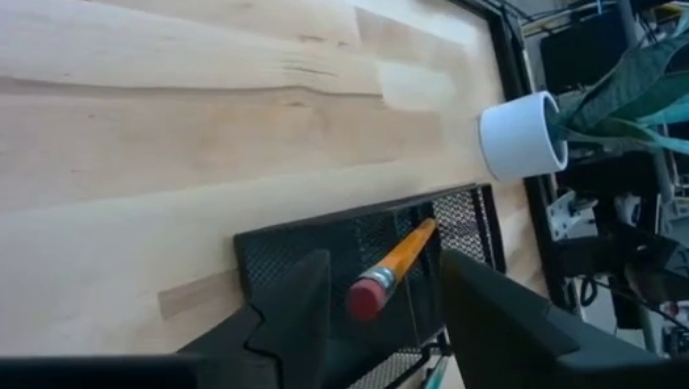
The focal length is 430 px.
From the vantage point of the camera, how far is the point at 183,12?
0.747ft

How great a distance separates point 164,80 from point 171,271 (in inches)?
3.71

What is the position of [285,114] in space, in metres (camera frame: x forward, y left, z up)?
(0.271, 0.038, 0.050)

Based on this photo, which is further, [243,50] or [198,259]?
[243,50]

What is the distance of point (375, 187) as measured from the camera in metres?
0.330

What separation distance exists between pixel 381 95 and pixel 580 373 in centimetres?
32.4

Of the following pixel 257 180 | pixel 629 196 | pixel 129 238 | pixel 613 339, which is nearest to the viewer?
pixel 613 339

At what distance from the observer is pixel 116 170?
0.618 ft

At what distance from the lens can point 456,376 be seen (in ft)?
1.217

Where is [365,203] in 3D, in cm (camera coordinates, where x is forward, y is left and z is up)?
(31.7, -1.6, -0.6)

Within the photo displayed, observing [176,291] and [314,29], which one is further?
[314,29]

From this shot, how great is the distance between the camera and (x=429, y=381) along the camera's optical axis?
318mm

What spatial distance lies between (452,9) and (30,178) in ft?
1.533

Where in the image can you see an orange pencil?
(399,256)

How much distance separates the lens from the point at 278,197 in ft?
0.840

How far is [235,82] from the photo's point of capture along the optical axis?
246 mm

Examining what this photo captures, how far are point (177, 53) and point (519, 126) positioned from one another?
0.377 meters

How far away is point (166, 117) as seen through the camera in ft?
0.690
